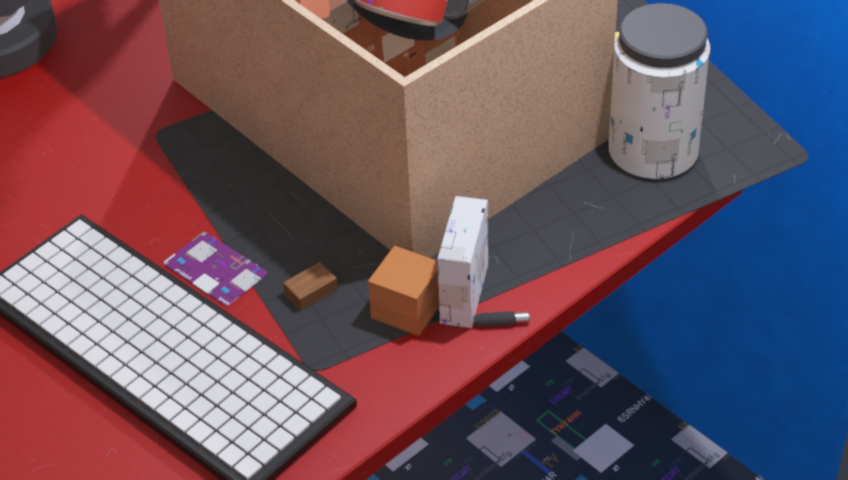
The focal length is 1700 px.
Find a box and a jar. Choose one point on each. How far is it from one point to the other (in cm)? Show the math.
Box: at (463, 261), depth ≈ 146.4 cm
Jar: at (658, 90), depth ≈ 156.5 cm
Gap in the image plane ≈ 23.9 cm
Depth gap = 156.5 - 146.4 = 10.1 cm
Distance = sqrt(gap in the image plane^2 + depth gap^2) = sqrt(23.9^2 + 10.1^2) = 25.9 cm
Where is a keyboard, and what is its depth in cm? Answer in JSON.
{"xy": [169, 354], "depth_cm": 149.2}
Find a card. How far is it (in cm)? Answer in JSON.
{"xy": [215, 268], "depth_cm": 158.5}
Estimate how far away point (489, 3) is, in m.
1.722
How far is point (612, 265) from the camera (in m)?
1.573
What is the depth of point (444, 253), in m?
1.471
